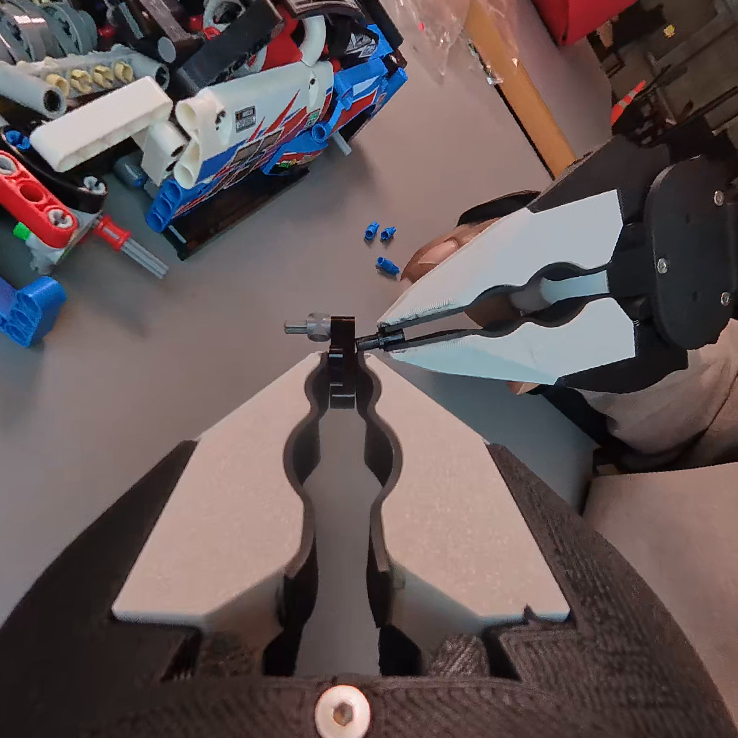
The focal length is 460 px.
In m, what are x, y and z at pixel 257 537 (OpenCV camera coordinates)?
(-0.018, 0.028, 0.072)

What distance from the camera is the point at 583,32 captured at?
2.844 feet

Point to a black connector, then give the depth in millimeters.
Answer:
[342, 335], 150 millimeters

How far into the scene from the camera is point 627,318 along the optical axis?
185 mm

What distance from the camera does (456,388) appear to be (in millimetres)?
269

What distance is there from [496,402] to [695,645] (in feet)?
0.505

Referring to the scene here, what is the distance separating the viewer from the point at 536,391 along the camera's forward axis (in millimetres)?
336

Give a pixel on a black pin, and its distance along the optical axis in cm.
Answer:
(382, 341), 15.2 cm

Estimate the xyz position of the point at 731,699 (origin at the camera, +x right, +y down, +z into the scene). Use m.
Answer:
(0.156, 0.144, 0.200)

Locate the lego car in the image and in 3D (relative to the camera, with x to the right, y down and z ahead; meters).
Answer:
[248,45], at (-0.037, -0.095, 0.143)

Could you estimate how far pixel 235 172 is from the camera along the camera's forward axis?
0.570 feet

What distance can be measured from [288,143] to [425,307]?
0.346 feet

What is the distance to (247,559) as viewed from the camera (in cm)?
6.9

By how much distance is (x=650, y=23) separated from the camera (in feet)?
11.354

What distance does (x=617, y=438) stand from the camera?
1.254 ft
